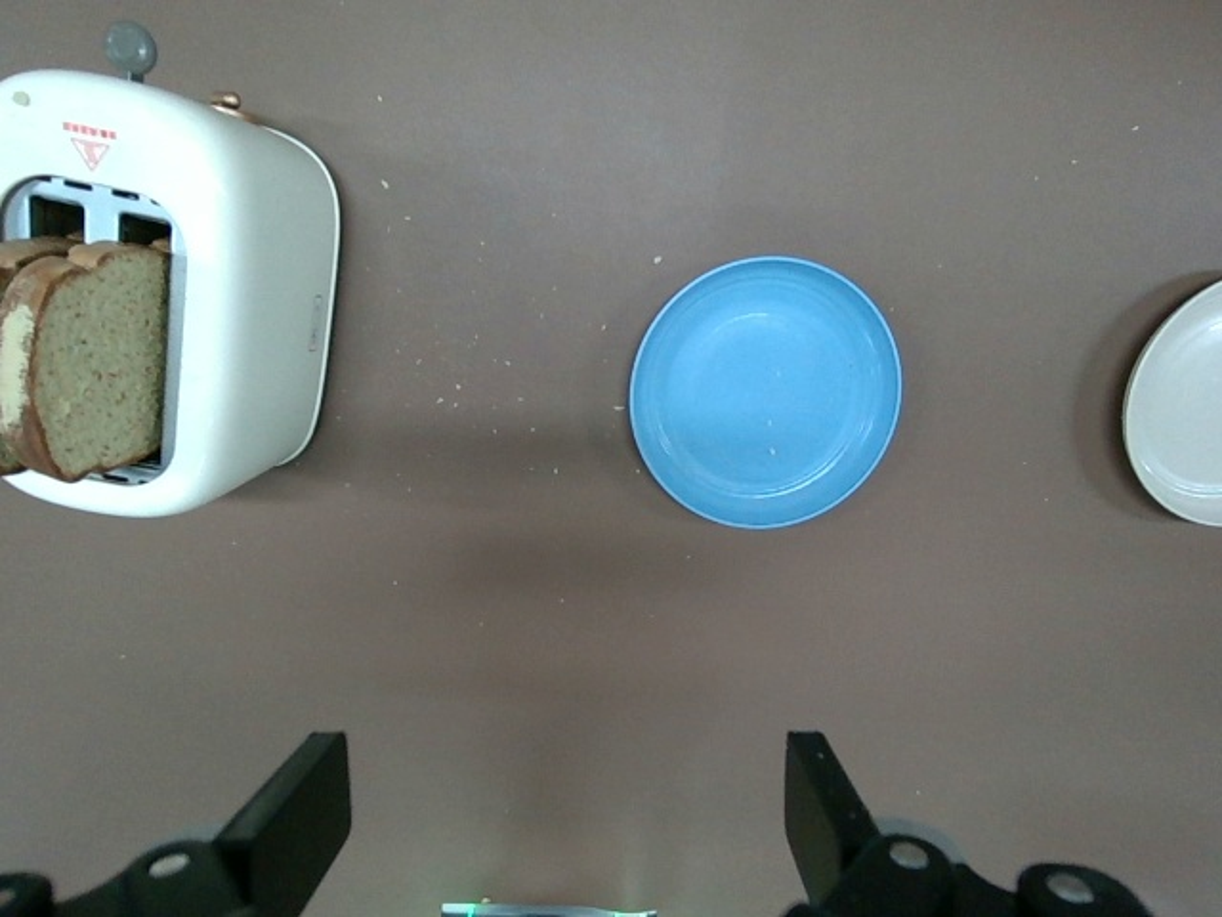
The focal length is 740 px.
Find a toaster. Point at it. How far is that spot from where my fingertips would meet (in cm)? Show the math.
Where the fingertips would meet: pixel (570, 746), depth ≈ 16.4 cm
Toaster: pixel (107, 157), depth ≈ 35.4 cm
Forward = object depth − fingertip depth = 35.4 − 16.4 = 19.0 cm
Right of the fingertips ≈ -23.5 cm
Down from the fingertips ≈ -21.1 cm
Distance = √(forward² + right² + down²) = √(19.0² + (-23.5)² + (-21.1)²) = 36.9 cm
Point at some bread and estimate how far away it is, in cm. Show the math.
Position in the image: (83, 316)
Opposite edges: (84, 245), (84, 476)
Size in pixels = 476 − 245 = 231 px
Actual size ≈ 10.7 cm
Depth = focal length × actual size ÷ size in pixels = 740 × 10.7 ÷ 231 = 34.3 cm
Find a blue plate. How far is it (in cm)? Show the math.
Position in the image: (766, 373)
Opposite edges: (765, 256), (765, 526)
Size in pixels = 526 − 256 = 270 px
Actual size ≈ 19.8 cm
Depth = focal length × actual size ÷ size in pixels = 740 × 19.8 ÷ 270 = 54.3 cm
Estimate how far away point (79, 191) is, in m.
0.361
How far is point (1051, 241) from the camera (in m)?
0.539
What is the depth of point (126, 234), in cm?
37.2
